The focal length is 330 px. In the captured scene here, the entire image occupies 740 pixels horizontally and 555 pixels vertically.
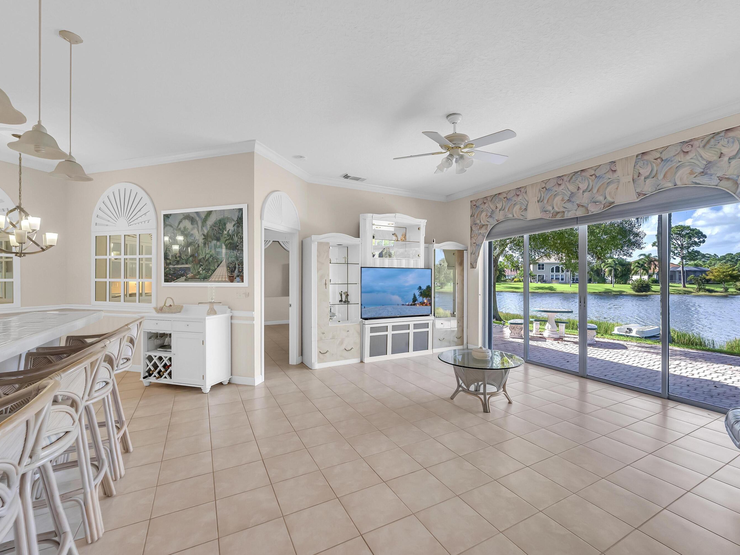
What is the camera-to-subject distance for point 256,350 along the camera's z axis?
429 cm

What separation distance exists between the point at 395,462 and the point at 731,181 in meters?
3.95

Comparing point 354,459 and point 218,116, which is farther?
point 218,116

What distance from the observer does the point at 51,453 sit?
52.2 inches

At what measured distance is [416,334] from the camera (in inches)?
226

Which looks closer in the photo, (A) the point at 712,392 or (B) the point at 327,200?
(A) the point at 712,392

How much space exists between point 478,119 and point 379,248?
2.65 m

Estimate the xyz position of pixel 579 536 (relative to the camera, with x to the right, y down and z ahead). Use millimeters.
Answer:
(1152, 1419, 1819)

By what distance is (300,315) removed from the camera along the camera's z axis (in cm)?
534

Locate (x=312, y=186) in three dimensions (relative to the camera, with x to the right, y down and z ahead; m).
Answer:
(-0.94, -1.49, 5.48)

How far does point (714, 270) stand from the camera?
3505 millimetres

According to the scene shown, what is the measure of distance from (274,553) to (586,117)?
4.38 m

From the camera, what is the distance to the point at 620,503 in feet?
6.76

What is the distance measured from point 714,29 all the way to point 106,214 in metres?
6.65

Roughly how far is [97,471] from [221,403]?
4.83ft

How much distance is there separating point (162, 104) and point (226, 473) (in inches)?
129

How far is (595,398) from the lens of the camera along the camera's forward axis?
149 inches

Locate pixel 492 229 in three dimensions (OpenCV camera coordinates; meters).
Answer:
(2.13, -0.84, 5.77)

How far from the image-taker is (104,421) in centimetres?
279

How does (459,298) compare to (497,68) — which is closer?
(497,68)

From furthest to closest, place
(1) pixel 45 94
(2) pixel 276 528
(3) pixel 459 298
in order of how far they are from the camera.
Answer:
(3) pixel 459 298, (1) pixel 45 94, (2) pixel 276 528

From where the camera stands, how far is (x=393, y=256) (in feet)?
18.9

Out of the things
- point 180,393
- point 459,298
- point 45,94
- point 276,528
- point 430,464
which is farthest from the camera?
point 459,298
